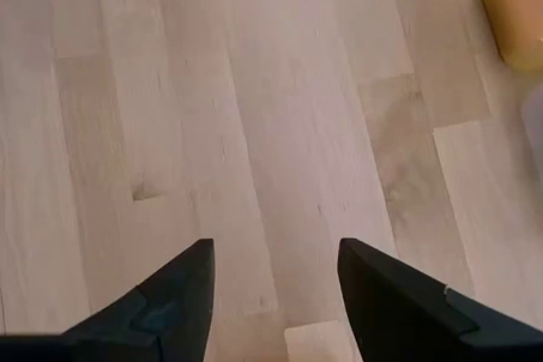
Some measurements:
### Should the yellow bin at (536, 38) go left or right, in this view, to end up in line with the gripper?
left

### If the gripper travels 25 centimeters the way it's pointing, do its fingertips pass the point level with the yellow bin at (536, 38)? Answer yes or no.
Yes

